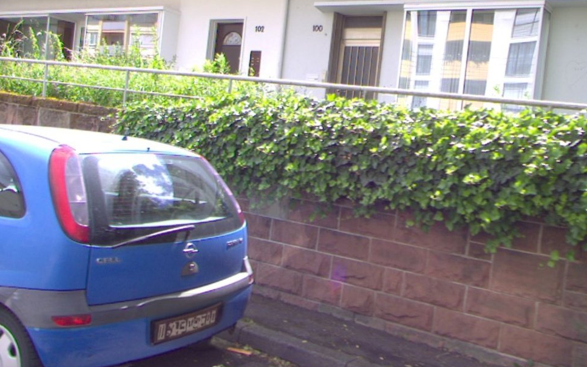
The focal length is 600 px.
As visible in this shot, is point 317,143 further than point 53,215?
Yes

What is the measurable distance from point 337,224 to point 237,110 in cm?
135

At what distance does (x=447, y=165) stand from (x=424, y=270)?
2.73ft

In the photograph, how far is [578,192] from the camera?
3642 millimetres

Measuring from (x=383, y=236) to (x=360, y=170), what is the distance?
0.55 metres

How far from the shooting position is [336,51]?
482 inches

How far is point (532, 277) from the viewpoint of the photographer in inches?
158

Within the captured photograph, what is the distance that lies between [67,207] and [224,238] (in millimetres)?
993

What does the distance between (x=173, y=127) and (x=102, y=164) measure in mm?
2421

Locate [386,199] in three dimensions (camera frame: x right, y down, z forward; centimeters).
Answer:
(70, 11, 439)

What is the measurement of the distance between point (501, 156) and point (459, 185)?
344mm

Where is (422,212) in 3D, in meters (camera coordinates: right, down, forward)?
(0.96, 0.20, 4.34)

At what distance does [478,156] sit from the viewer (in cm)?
407

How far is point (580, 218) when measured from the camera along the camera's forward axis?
3.63m

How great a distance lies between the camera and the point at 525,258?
4.05m

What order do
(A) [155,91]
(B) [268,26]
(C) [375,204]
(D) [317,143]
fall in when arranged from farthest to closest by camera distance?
(B) [268,26] > (A) [155,91] > (D) [317,143] > (C) [375,204]

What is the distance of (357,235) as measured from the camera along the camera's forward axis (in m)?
4.87

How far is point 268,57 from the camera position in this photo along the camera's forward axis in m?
13.2

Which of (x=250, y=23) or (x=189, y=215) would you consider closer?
(x=189, y=215)

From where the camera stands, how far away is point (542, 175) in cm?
378

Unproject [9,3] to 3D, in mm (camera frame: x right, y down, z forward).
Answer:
(-8561, -5267, 19002)

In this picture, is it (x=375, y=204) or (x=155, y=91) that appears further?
(x=155, y=91)

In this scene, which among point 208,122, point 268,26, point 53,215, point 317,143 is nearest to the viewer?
point 53,215
